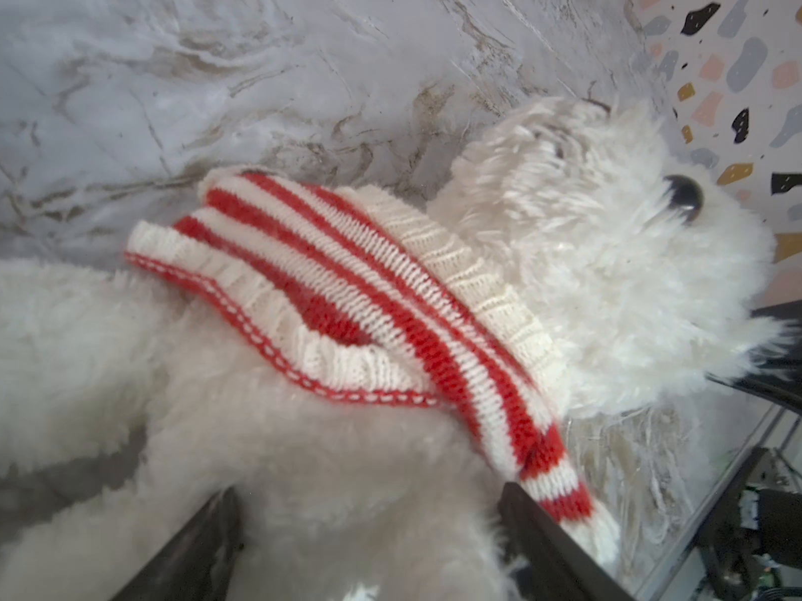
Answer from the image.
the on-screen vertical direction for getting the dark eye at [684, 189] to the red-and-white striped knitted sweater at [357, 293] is down
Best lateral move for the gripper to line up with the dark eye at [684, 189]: right.
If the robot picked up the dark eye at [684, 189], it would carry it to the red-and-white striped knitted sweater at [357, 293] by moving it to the left in the frame.
